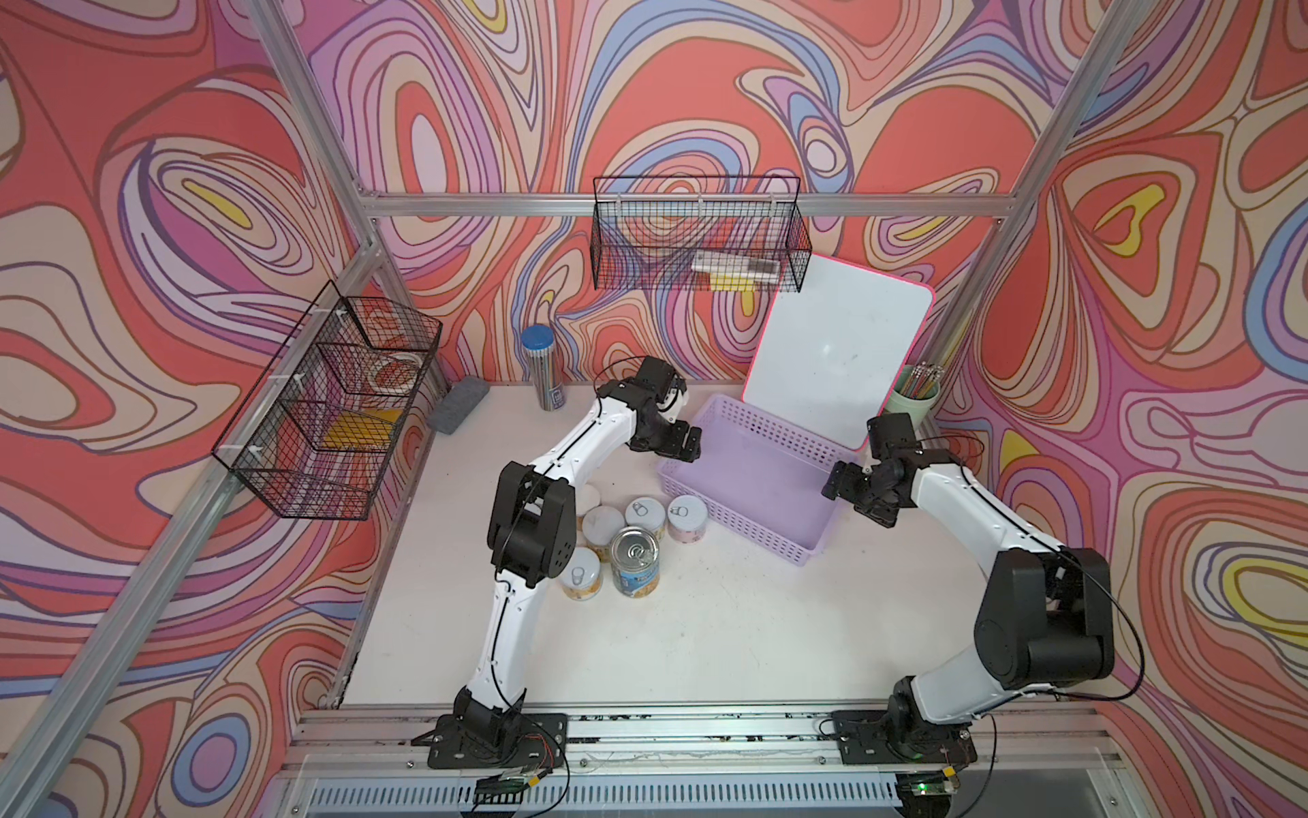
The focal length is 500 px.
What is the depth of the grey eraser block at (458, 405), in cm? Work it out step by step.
Edge pixels: (434, 429), (482, 381)
Physical size ≈ 15.8 cm
Apparent size = √((482 − 434)² + (429 − 381)²) = 68 px
Depth = focal length × physical size / apparent size = 500 × 15.8 / 68 = 116.2 cm
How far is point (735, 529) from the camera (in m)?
0.956
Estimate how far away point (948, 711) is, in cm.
59.9
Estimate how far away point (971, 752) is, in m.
0.737
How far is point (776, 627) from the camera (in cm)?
86.6
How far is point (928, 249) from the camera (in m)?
1.001
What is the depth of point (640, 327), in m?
1.148
